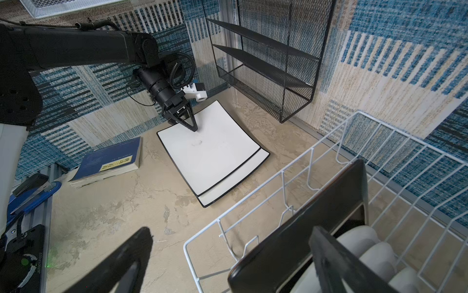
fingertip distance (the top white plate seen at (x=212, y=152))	39.3 cm
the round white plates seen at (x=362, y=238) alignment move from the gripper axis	right by 14.1 cm and down by 7.5 cm
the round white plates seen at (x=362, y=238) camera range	17.5 cm
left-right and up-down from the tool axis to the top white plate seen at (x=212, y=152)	left by 4.9 cm and down by 14.8 cm
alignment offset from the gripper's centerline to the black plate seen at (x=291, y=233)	right by 5.9 cm and down by 5.4 cm
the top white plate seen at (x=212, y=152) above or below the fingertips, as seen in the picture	above
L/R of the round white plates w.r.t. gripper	right
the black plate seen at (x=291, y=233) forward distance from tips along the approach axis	4.3 cm
